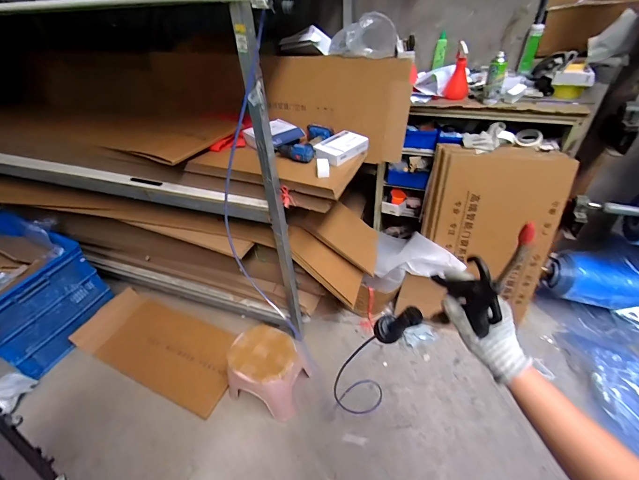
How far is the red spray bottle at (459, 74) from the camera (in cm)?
130.8
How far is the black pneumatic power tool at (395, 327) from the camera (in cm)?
74.4
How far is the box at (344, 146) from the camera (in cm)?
124.4
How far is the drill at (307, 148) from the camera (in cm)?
125.8
